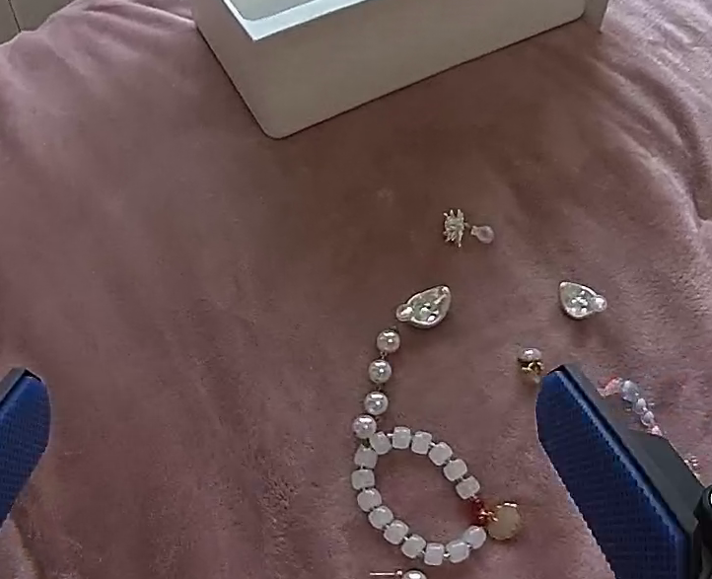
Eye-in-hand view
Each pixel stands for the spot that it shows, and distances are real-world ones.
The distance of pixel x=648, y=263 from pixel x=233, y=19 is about two hundred seventy-five millimetres.
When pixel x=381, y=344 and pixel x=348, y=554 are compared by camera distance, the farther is pixel x=381, y=344.
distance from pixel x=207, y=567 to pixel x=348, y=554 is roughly sixty-three millimetres
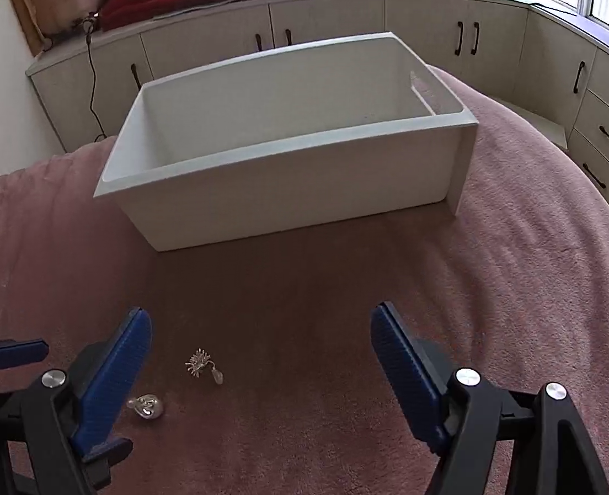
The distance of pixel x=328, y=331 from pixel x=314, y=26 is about eight hundred seventy-eight millimetres.
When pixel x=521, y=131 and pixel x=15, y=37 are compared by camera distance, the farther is pixel x=15, y=37.
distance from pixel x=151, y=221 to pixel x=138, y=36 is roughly seven hundred twenty-eight millimetres
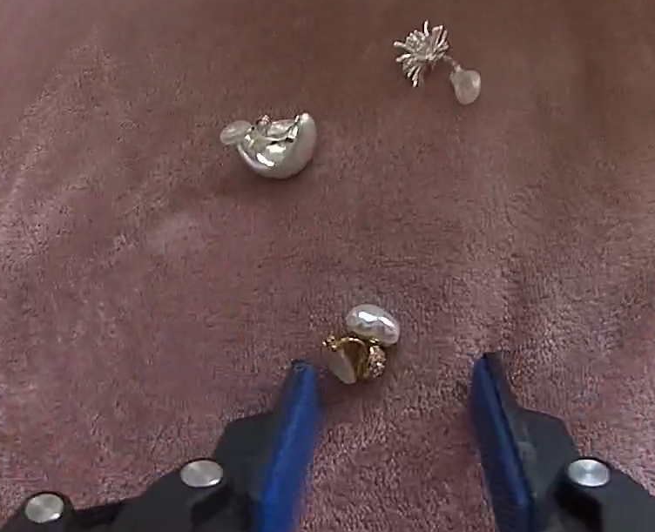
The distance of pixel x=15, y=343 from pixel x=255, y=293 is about eighty-three millimetres.
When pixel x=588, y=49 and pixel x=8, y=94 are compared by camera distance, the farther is pixel x=8, y=94.
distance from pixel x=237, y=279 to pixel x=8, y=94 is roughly one hundred fifty-three millimetres
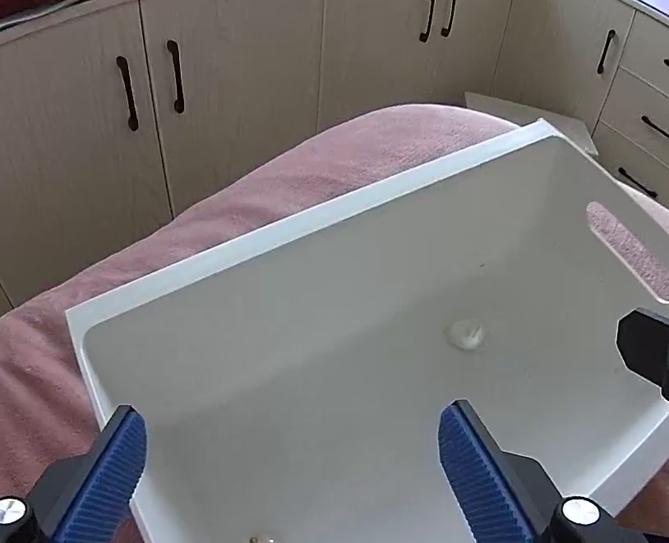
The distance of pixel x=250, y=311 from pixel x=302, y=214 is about fifty-one millimetres.
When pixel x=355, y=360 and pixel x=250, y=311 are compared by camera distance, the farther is pixel x=355, y=360.
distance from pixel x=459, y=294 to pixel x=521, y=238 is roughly sixty-four millimetres
